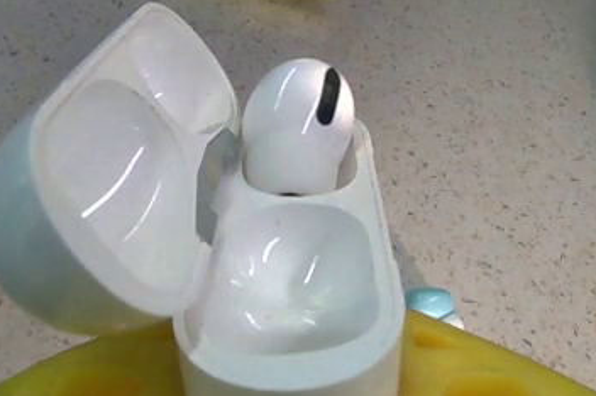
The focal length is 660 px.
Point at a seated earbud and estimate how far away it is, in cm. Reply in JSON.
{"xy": [297, 124], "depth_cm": 8.3}
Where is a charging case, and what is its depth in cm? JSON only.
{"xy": [288, 327], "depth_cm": 5.8}
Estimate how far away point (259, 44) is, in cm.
41.7
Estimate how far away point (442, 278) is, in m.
0.304
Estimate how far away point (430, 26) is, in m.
0.485
